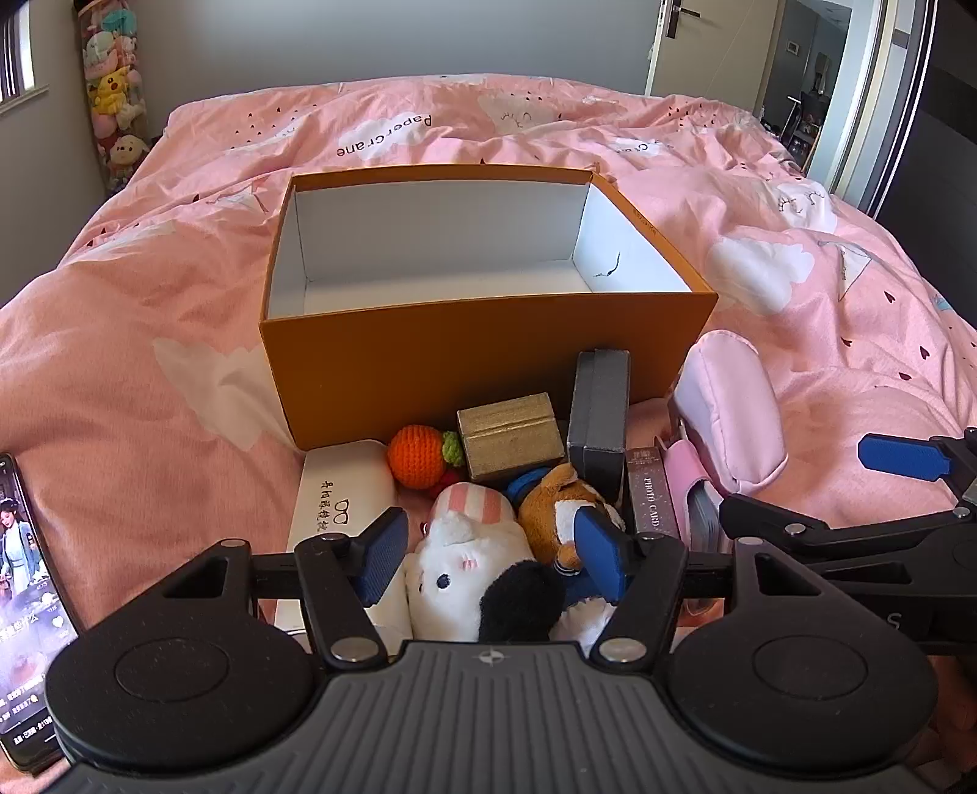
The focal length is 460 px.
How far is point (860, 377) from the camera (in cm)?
29.2
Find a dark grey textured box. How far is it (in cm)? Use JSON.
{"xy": [598, 415], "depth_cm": 26.6}
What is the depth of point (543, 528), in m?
0.239
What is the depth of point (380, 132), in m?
0.665
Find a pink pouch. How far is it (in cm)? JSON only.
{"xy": [724, 398], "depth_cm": 21.9}
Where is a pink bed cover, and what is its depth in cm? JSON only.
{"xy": [147, 433], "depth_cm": 21.5}
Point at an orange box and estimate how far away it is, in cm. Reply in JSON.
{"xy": [432, 324], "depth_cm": 24.5}
